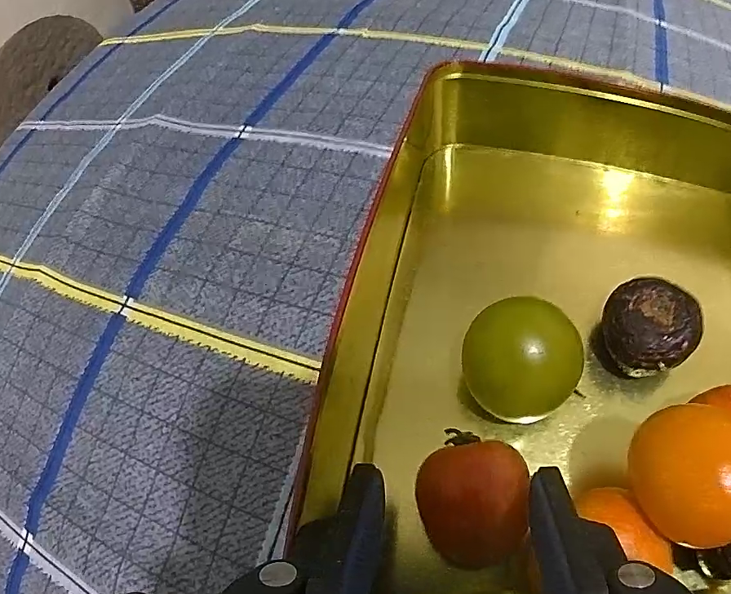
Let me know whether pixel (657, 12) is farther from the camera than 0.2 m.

yes

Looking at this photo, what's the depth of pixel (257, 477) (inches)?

6.1 in

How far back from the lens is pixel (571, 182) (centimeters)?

19.9 cm

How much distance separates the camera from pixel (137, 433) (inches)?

6.6 in

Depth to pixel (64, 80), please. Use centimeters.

34.4 cm

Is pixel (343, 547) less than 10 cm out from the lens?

yes

